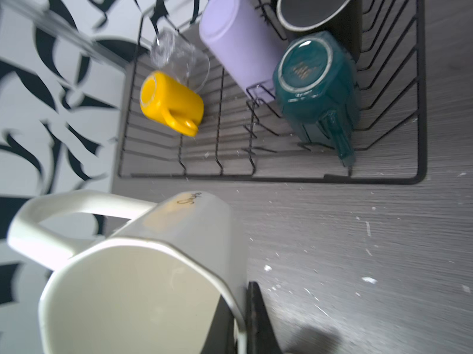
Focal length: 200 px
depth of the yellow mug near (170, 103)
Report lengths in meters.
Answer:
0.347 meters.
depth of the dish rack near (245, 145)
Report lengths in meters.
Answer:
0.367 meters.
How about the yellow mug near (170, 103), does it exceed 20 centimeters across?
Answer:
No.
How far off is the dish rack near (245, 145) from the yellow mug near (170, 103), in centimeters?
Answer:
14.7 centimeters.
